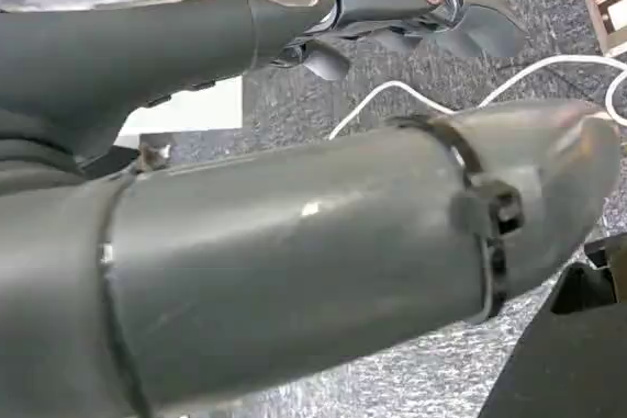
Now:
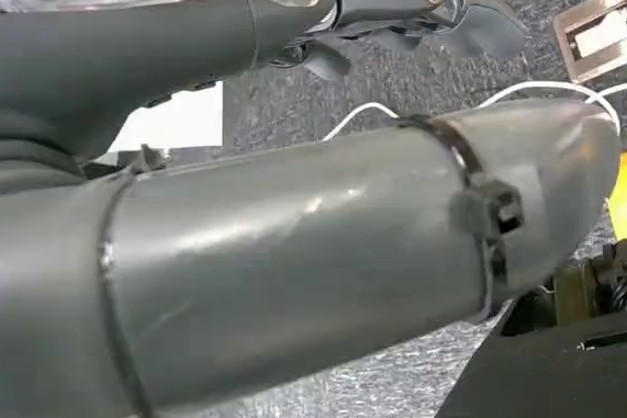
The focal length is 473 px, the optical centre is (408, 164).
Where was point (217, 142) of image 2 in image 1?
[237, 124]
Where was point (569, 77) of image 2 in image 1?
[601, 51]
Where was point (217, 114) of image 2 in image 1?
[236, 96]
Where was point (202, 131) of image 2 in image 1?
[222, 113]
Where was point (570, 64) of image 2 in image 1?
[602, 37]
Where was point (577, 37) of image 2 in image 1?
[609, 9]
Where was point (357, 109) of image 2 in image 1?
[378, 88]
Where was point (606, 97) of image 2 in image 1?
out of view
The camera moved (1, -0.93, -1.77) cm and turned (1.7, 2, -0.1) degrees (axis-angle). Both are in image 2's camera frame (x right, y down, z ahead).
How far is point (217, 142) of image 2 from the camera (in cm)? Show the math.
Match in image 1: (237, 124)
Lens distortion: small
With the camera's turn undone = (237, 124) rotated by (-1.7, -2, 0.1) degrees = (219, 137)
Parallax in y = 137 − 142 = -5 px, too small to triangulate
Estimated depth ≈ 113.1 cm
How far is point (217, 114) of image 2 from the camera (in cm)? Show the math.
Match in image 1: (236, 96)
Lens distortion: small
With the camera's turn undone = (236, 96) rotated by (-1.7, -2, 0.1) degrees = (218, 109)
Parallax in y = 109 − 114 = -5 px, too small to triangulate
Estimated depth ≈ 115.7 cm
